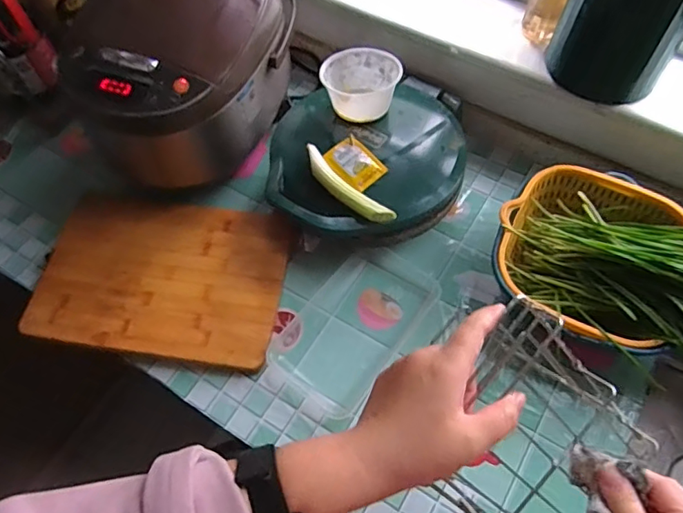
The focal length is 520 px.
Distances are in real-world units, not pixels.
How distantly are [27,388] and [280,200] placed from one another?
25.28 inches

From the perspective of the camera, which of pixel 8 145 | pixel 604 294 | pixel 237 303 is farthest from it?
pixel 8 145

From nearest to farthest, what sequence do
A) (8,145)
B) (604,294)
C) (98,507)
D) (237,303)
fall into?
(98,507), (604,294), (237,303), (8,145)

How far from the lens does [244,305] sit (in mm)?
730

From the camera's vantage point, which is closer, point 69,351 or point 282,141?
point 282,141

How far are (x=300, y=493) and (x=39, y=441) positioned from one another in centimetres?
88.8

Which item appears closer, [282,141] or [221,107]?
[221,107]

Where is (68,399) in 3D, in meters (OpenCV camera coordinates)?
(-0.526, 0.277, 1.008)

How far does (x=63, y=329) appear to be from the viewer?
0.714 meters

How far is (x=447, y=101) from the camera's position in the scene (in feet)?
2.649

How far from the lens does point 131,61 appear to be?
0.719 meters

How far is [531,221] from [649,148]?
7.76 inches

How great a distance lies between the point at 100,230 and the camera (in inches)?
31.46

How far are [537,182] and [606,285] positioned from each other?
0.538 ft

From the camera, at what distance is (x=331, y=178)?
70.1 cm

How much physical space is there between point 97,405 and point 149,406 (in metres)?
0.103

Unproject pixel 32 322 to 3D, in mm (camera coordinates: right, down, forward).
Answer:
(-429, 91, 724)

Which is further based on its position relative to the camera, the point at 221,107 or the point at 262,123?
the point at 262,123

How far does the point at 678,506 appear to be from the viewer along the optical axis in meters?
0.366

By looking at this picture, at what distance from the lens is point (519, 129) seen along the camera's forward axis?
85.1cm

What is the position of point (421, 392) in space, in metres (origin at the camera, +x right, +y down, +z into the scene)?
(0.051, 0.086, 0.332)

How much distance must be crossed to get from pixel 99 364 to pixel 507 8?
0.982 meters

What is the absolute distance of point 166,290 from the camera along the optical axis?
0.746 metres
